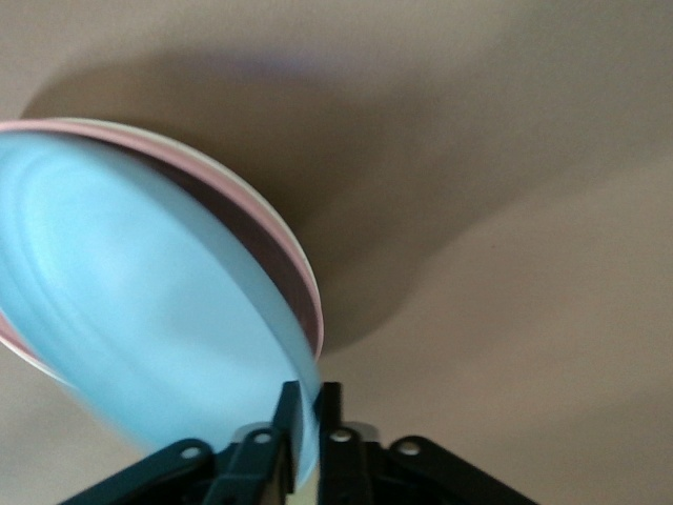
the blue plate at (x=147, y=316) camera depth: 18.2 centimetres
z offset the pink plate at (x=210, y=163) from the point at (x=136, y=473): 5.5 centimetres
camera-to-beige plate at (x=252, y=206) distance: 15.1 centimetres
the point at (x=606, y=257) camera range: 20.2 centimetres
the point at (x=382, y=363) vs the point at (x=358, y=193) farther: The point at (x=382, y=363)
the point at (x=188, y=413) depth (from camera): 20.2 centimetres
